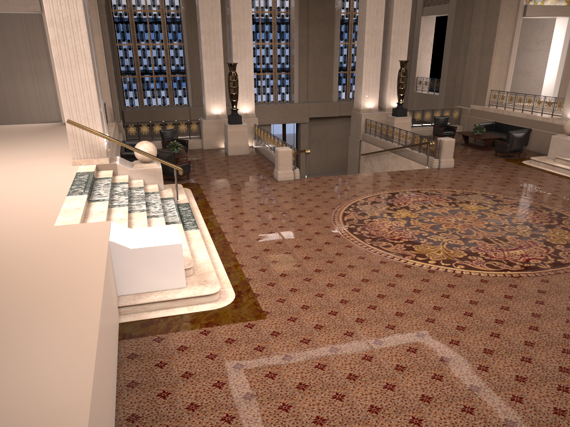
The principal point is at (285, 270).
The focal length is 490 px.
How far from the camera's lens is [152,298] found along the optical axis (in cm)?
662

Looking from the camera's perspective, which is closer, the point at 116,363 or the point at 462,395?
the point at 462,395

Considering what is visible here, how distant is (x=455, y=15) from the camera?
20.0 metres

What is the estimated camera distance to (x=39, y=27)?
2071 centimetres

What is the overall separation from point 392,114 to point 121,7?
1290cm

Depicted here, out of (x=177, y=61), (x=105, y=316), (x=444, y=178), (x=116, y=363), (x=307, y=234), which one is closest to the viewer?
(x=105, y=316)

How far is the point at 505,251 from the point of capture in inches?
335

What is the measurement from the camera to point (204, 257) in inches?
312

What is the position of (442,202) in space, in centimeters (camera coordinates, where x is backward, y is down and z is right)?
(-1118, -154, 360)

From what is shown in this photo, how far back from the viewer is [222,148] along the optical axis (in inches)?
678

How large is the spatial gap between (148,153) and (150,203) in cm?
183

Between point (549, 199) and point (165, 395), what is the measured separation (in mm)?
10074

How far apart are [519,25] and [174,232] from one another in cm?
1813

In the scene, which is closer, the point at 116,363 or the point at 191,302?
the point at 116,363

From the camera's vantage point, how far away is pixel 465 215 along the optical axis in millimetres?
10288

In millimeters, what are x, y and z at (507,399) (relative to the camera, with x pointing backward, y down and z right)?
(-4922, 1304, 2238)

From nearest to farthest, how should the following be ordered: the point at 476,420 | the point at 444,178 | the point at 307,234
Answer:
1. the point at 476,420
2. the point at 307,234
3. the point at 444,178

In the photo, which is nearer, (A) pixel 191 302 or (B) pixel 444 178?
(A) pixel 191 302

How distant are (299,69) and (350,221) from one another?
16.2 metres

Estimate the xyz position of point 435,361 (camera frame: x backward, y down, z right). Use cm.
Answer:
(-553, 103, 169)

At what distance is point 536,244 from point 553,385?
4331 mm

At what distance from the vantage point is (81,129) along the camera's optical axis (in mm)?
10173

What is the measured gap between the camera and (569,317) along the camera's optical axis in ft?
21.0
